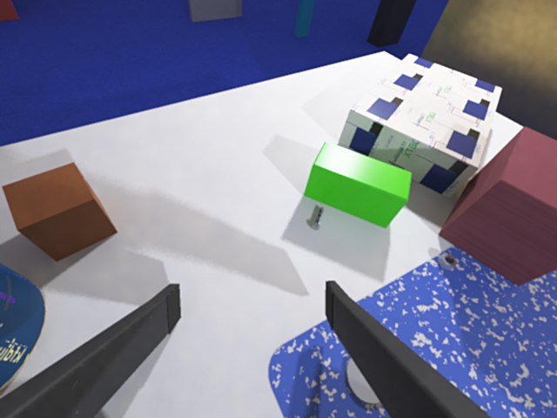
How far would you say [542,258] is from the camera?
0.16 m

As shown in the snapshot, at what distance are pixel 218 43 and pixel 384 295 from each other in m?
2.07

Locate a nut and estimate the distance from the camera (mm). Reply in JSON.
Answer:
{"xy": [450, 260], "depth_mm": 180}

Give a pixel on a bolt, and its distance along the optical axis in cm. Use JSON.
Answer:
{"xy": [318, 220], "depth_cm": 18.6}

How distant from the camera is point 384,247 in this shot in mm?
183

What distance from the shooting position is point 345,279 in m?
0.17

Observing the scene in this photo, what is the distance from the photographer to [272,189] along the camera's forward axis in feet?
0.67

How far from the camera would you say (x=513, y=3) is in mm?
379

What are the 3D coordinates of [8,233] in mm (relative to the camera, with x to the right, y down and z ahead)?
(-164, 15, 158)

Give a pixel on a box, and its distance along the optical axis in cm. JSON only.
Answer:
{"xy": [425, 123], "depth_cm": 22.3}

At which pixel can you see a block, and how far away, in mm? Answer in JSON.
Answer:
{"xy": [358, 185], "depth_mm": 174}

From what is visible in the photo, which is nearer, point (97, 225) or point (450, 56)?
point (97, 225)

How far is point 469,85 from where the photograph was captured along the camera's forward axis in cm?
27.9

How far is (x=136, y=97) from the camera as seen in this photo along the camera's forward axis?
1300 millimetres

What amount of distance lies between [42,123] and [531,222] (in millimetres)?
1550

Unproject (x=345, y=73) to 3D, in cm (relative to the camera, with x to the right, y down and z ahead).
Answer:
(8.9, -17.9, 34.3)

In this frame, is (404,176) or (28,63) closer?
(404,176)

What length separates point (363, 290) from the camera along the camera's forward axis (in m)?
0.16

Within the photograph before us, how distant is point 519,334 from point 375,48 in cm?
243.0

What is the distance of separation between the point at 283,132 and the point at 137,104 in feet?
4.27

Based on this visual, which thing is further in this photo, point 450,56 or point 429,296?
point 450,56
